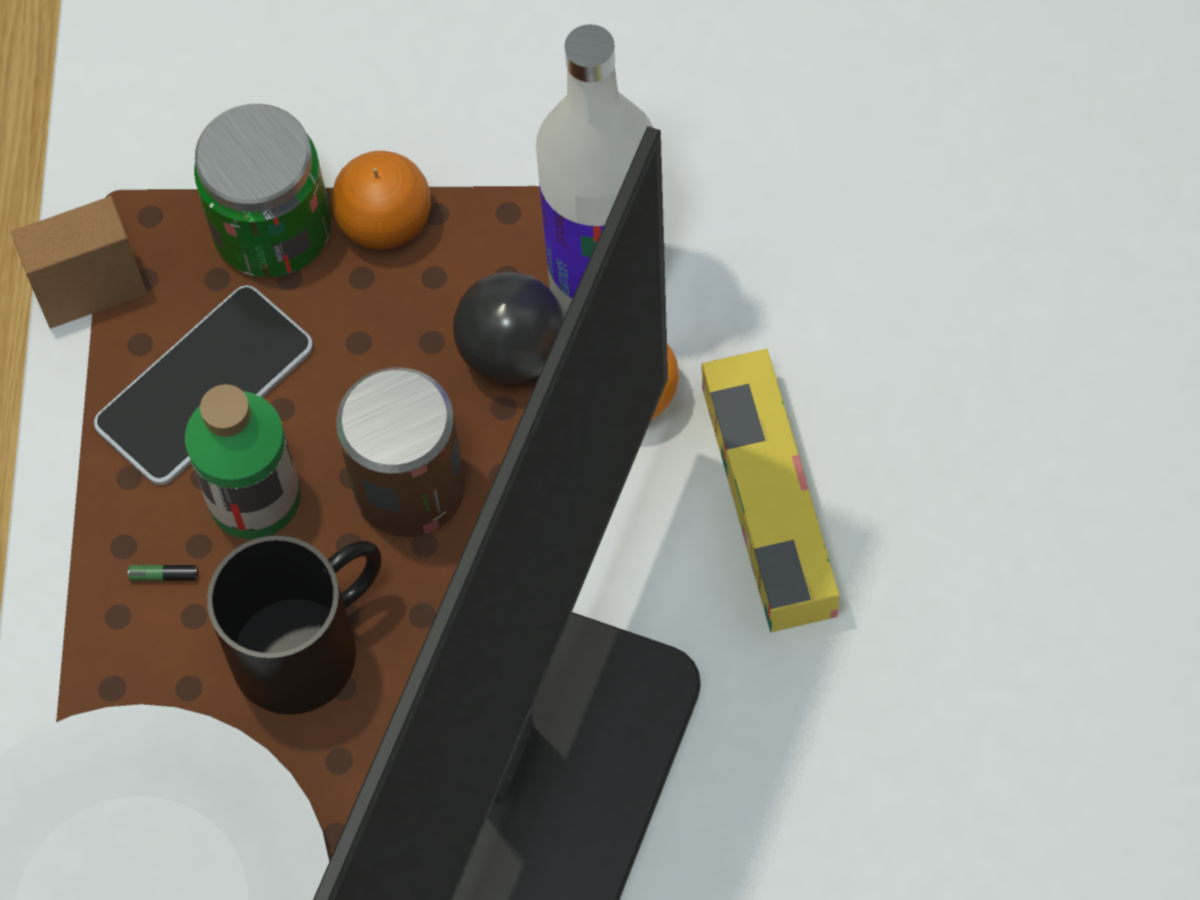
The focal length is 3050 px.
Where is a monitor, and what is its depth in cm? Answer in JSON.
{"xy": [512, 621], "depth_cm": 170.5}
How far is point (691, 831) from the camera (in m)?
1.914
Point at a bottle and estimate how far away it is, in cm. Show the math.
Location: (243, 463)
Edges: (196, 476), (287, 446)
Apparent size = √((287 - 196)² + (476 - 446)²) = 96 px
True size ≈ 6.0 cm
Depth = focal length · true size / apparent size = 3050 · 6.0 / 96 = 190.6 cm
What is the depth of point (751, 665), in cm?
195.9
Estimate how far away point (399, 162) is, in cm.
205.9
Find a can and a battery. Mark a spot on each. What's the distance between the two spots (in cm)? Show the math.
Can: at (401, 451), depth ≈ 190.9 cm
Battery: at (163, 573), depth ≈ 198.9 cm
Gap in the image plane ≈ 17.9 cm
Depth gap = 198.9 - 190.9 = 8.0 cm
Total distance = √(gap in the image plane² + depth gap²) = √(17.9² + 8.0²) = 19.6 cm
